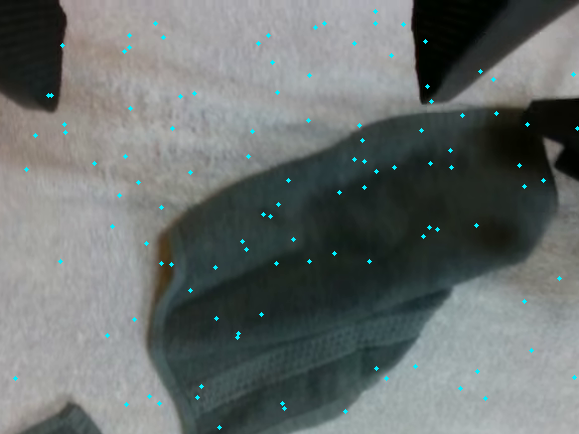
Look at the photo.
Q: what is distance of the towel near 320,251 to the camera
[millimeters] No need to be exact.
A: About 431 mm
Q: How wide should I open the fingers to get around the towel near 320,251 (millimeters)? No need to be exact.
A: About 170 mm
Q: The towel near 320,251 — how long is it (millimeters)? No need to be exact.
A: About 329 mm
